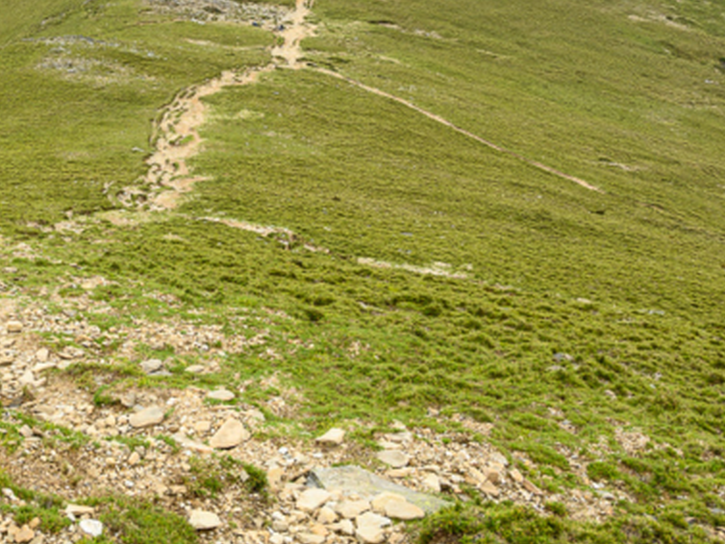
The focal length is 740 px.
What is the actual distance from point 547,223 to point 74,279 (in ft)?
76.0

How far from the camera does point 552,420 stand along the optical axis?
1766cm

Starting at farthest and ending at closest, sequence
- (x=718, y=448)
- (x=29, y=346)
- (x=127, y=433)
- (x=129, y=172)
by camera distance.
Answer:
(x=129, y=172) > (x=718, y=448) > (x=29, y=346) > (x=127, y=433)

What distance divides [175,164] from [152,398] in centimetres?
2023

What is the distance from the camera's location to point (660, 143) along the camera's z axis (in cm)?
5351

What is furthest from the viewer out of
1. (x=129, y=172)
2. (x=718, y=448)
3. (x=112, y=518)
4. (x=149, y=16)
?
(x=149, y=16)

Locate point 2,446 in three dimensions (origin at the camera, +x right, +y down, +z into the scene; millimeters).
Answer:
(-5517, 2698, 10821)

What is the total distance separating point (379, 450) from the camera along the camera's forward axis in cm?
1426

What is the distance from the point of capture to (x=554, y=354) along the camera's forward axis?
71.7 feet

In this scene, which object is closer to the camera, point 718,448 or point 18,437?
point 18,437

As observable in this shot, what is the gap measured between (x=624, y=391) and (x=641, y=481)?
523cm

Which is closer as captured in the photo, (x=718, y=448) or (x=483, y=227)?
(x=718, y=448)

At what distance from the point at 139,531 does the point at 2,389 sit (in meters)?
5.51

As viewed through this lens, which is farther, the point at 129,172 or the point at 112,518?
the point at 129,172

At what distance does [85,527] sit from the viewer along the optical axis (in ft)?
31.3

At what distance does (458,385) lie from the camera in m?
18.2

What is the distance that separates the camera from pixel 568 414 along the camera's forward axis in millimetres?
18107

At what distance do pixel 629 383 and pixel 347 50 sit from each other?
37461 mm

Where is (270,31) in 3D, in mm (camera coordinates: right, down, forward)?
(-7142, -18230, 54521)

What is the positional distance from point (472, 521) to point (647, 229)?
29856 millimetres

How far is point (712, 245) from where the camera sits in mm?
40123

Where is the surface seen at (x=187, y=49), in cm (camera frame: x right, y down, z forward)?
(-1202, -1531, 4827)

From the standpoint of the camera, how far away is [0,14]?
5538cm
